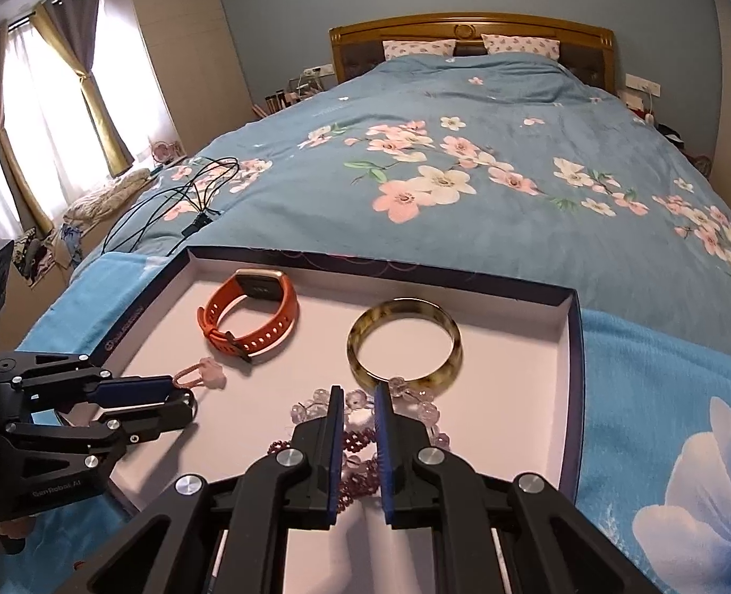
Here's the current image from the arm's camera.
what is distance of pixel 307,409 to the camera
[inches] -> Around 5.9 inches.
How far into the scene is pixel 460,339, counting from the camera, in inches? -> Around 6.5 inches.
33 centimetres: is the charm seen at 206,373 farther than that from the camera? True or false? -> False.
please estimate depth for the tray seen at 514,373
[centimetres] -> Around 15.3 centimetres.
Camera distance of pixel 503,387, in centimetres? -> Around 14.9 centimetres.
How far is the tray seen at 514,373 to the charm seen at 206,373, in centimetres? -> Around 17.8 centimetres.
